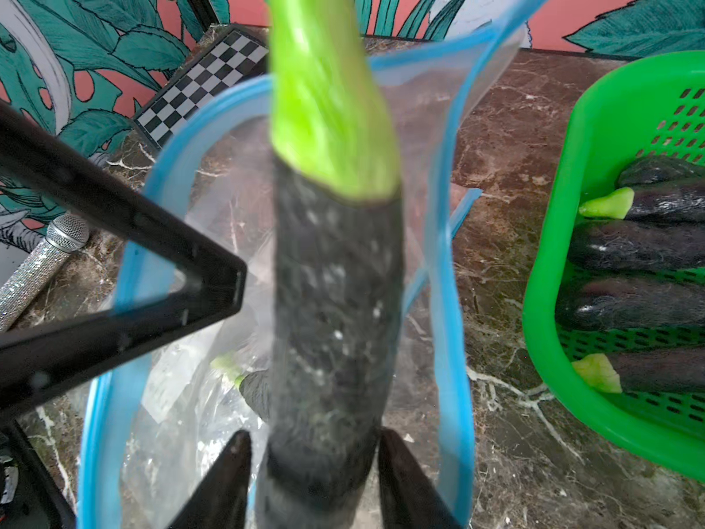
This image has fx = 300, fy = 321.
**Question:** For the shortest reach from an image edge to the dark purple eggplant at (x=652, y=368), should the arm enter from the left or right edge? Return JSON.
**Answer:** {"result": "right"}

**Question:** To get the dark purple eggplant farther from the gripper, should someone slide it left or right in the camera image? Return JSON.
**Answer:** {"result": "right"}

